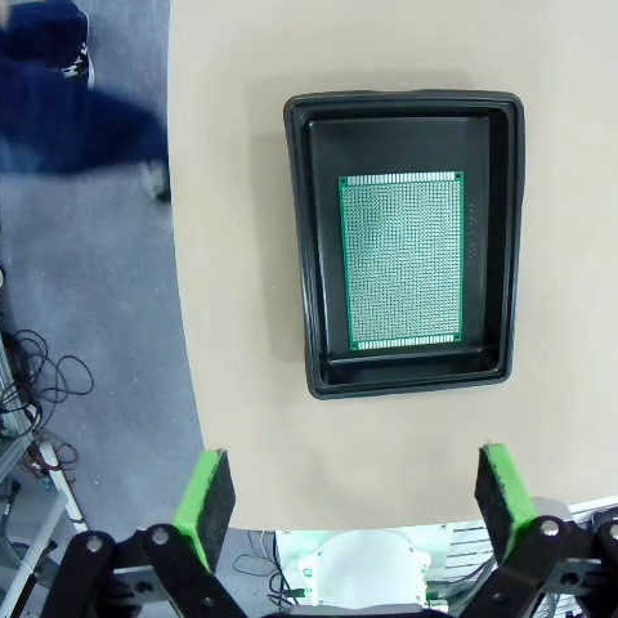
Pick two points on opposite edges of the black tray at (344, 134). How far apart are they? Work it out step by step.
Actual size ≈ 13.3 cm
Opposite edges: (299, 247), (518, 231)
Apparent size = √((518 - 299)² + (247 - 231)²) = 220 px
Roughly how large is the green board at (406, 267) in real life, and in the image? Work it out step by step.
Actual size ≈ 11.8 cm
Opposite edges: (400, 174), (411, 345)
Apparent size = √((411 - 400)² + (345 - 174)²) = 171 px
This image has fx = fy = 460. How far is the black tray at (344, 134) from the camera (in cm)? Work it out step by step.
Depth = focal length × actual size / apparent size = 460 × 13.3 / 220 = 27.8 cm
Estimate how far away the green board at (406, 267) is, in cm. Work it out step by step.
Depth = focal length × actual size / apparent size = 460 × 11.8 / 171 = 31.7 cm
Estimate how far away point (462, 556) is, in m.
0.606
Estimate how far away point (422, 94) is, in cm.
23.2
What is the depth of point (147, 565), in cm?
9.7
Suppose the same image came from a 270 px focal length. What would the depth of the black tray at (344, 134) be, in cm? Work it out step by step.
Depth = focal length × actual size / apparent size = 270 × 13.3 / 220 = 16.3 cm
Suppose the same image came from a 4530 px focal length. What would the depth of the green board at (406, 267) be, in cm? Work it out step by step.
Depth = focal length × actual size / apparent size = 4530 × 11.8 / 171 = 312.6 cm
